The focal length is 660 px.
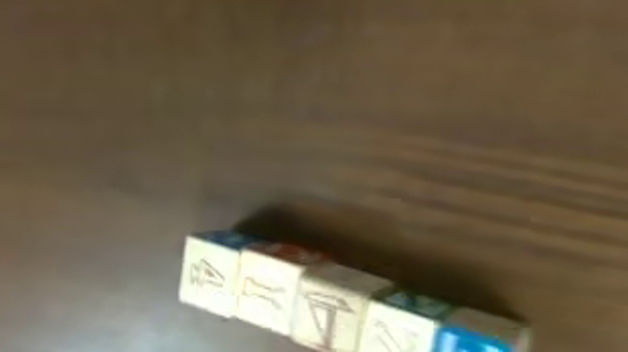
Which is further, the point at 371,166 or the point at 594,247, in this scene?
the point at 371,166

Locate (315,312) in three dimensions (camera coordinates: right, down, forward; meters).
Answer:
(0.001, 0.055, 0.263)

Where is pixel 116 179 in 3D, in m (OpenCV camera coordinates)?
(-0.100, 0.003, 0.356)

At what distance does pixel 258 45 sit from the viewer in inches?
12.28

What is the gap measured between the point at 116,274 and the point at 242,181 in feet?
0.309

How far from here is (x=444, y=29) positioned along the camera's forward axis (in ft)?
0.877

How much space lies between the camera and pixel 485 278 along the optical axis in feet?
0.847

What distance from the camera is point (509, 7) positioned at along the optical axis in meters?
0.254

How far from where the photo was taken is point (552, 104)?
246 millimetres

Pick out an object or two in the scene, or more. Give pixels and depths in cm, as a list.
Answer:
- blocks (351, 324): 25.4 cm

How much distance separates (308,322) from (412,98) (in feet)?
0.333

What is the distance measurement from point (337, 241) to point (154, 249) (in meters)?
0.105

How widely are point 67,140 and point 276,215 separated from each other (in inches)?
5.33

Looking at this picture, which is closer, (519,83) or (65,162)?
(519,83)

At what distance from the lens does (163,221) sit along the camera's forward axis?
0.341m

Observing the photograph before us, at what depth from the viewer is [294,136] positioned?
0.992 feet

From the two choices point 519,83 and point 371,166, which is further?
point 371,166

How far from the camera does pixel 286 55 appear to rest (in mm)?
304
